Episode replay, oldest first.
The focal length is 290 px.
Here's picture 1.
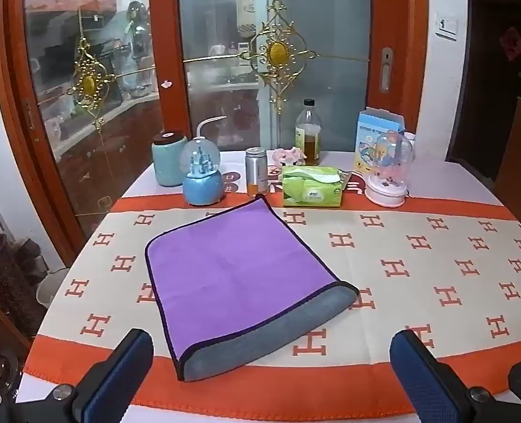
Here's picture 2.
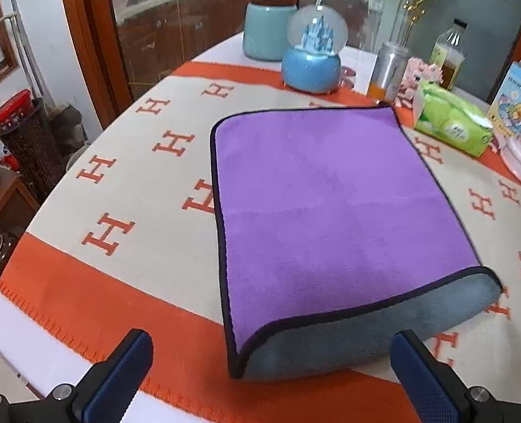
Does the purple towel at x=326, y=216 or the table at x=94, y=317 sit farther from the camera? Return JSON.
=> {"estimate": "purple towel"}
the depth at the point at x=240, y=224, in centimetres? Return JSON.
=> {"estimate_cm": 27.6}
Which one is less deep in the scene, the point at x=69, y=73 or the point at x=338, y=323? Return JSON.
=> {"estimate": "point at x=338, y=323"}
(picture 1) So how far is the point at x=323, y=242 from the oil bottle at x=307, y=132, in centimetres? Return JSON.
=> {"estimate_cm": 37.3}
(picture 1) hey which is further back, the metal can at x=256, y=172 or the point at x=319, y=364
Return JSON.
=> {"estimate": "metal can at x=256, y=172"}
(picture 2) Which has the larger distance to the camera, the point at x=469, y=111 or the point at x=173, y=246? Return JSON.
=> {"estimate": "point at x=469, y=111"}
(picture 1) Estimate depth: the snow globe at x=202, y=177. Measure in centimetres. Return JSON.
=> {"estimate_cm": 64.3}
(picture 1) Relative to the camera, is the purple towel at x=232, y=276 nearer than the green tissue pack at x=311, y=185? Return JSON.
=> {"estimate": true}
